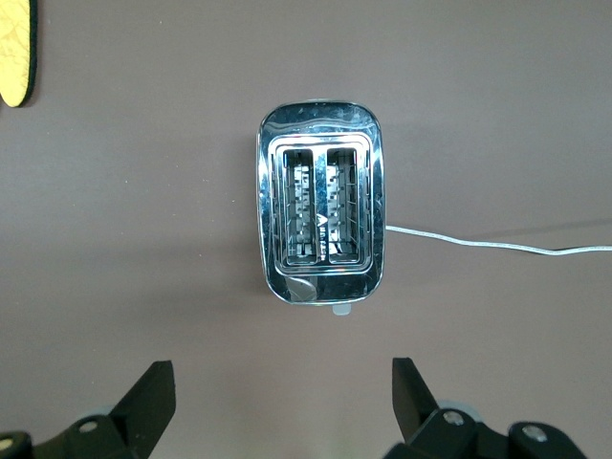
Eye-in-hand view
1. Which one is less deep in the scene, the spot at (398, 253) or the spot at (318, 295)?
The spot at (318, 295)
2. Can you measure the spot at (318, 295) to the spot at (41, 424)? No need to be exact. Spell it out.
Sixty centimetres
3. Camera-to-spot at (41, 424) range? No need to be exact. Spell it out.
Sixty-six centimetres
4. What's the camera depth reading for the spot at (189, 421)? No need to be exact. Spell it out.
Sixty-six centimetres
5. Work out how far the spot at (398, 253) is from the spot at (240, 312). No need to be exact. Spell it out.
Twenty-nine centimetres
6. Is the spot at (80, 338) located more distant from the camera compared to the spot at (313, 185)? (yes/no)
Yes
